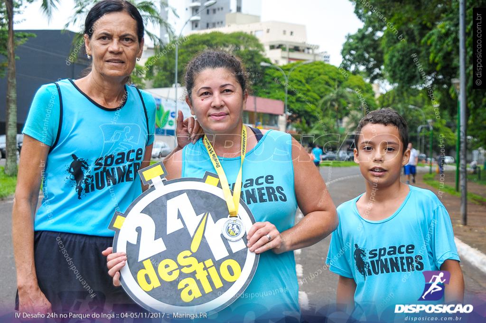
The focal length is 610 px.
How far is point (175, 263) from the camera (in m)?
1.539
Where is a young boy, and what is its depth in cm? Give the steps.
Location: (390, 229)
Opposite edges: (383, 109), (393, 314)
Size in pixels = √((393 − 383)² + (314 − 109)²) = 205 px
Real size ≈ 64.6 cm
Distance from the camera = focal length × real size / size in pixels = 610 × 64.6 / 205 = 192.2 cm
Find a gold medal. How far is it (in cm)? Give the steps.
Location: (231, 201)
Opposite edges: (235, 240), (243, 125)
Size in pixels = √((243 − 235)² + (240 − 125)²) = 115 px
Real size ≈ 29.4 cm
Distance from the camera = focal length × real size / size in pixels = 610 × 29.4 / 115 = 155.9 cm
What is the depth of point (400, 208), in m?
1.949
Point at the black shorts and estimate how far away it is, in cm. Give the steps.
Location: (77, 274)
Opposite edges: (34, 240), (139, 311)
Size in pixels = √((139 − 34)² + (311 − 240)²) = 127 px
Real size ≈ 36.9 cm
Distance from the camera = focal length × real size / size in pixels = 610 × 36.9 / 127 = 177.2 cm
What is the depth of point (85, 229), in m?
1.768
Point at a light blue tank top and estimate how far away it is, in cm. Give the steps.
Location: (88, 156)
Opposite edges: (78, 232), (96, 102)
Size in pixels = √((96 − 78)² + (232 − 102)²) = 131 px
Real size ≈ 37.9 cm
Distance from the camera = focal length × real size / size in pixels = 610 × 37.9 / 131 = 176.5 cm
